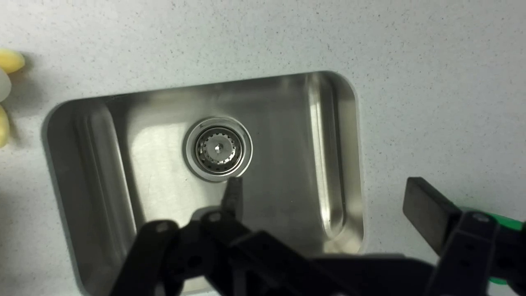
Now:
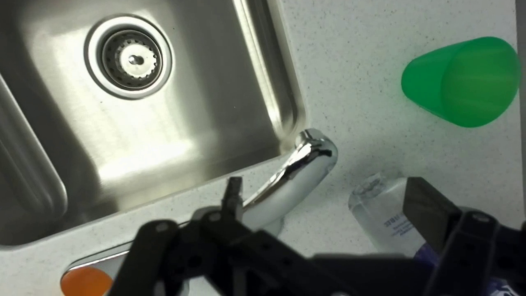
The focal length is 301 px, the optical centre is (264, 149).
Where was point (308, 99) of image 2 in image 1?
[369, 226]
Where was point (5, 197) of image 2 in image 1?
[97, 252]
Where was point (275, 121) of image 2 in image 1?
[325, 220]
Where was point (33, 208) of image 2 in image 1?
[112, 262]
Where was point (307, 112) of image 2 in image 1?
[366, 235]
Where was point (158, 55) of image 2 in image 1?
[239, 149]
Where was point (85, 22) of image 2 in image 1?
[191, 118]
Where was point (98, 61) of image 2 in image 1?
[192, 147]
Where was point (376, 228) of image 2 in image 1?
out of view
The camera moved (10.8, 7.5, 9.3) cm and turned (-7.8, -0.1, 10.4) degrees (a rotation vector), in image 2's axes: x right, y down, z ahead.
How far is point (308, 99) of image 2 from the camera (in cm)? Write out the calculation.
Same point in image 1: (369, 226)
Lens distortion: small
Corrected for the turn = (369, 226) rotated by (7.8, 0.1, -10.4) degrees = (376, 164)
Parallax in x = 376 - 308 = 68 px
Pixels from centre = 376 - 264 = 112 px
Depth = (focal length * move right - pixels from centre * move ahead) / parallax = (301 * 10.8 - 112 * 9.3) / 68 = (3250.8 - 1041.6) / 68 = 2209.2 / 68 = 32.5 cm
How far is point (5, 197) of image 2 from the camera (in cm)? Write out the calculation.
Same point in image 1: (97, 252)
Lens distortion: small
Corrected for the turn = (97, 252) rotated by (7.8, 0.1, -10.4) degrees = (121, 235)
Parallax in x = 121 - 5 = 116 px
Pixels from centre = 121 - 264 = -143 px
Depth = (focal length * move right - pixels from centre * move ahead) / parallax = (301 * 10.8 - (-143) * 9.3) / 116 = (3250.8 - (-1329.9)) / 116 = 4580.7 / 116 = 39.5 cm
